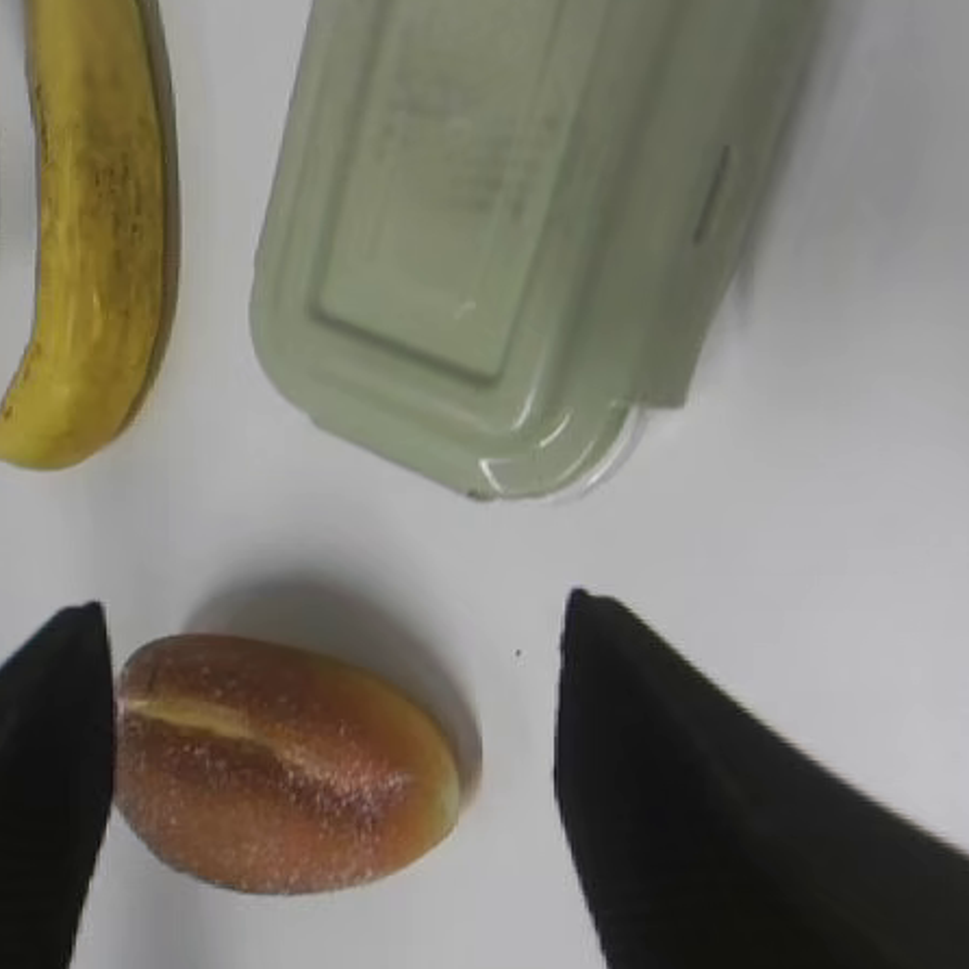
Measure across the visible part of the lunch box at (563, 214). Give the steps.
Physical span ~ 10.6 cm
Opposite edges: (280, 153), (742, 254)
Apparent span = sqrt((742 - 280)**2 + (254 - 153)**2) = 473 px
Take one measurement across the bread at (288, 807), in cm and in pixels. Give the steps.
Physical span ~ 6.3 cm
Opposite edges: (286, 894), (292, 649)
Apparent span = sqrt((292 - 286)**2 + (894 - 649)**2) = 245 px
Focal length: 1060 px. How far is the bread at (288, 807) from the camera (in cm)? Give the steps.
Distance = focal length * physical span / apparent span = 1060 * 6.3 / 245 = 27.3 cm
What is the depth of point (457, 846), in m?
0.31
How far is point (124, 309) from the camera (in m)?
0.34
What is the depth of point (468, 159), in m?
0.22
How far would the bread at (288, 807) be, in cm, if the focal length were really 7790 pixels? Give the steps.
Distance = focal length * physical span / apparent span = 7790 * 6.3 / 245 = 200.3 cm
